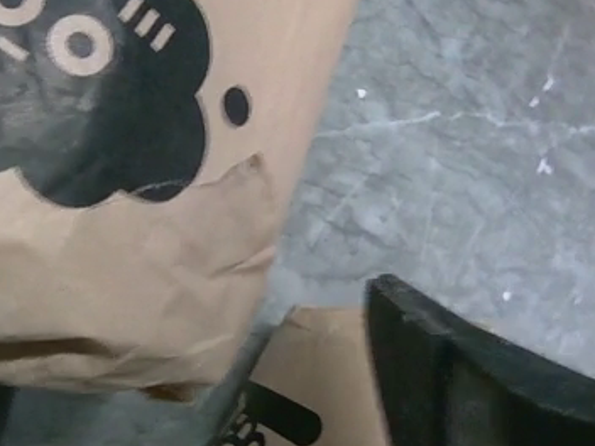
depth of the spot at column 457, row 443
It's 9.7cm away.

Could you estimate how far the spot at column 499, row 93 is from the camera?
Roughly 31.6cm.

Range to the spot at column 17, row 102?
The depth is 7.7cm.

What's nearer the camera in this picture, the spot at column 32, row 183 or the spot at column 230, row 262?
It's the spot at column 32, row 183.

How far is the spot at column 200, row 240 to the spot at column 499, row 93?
roughly 25.3cm

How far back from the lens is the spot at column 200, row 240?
Somewhere near 9.4cm.

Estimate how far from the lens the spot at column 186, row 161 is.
9.0cm or so.

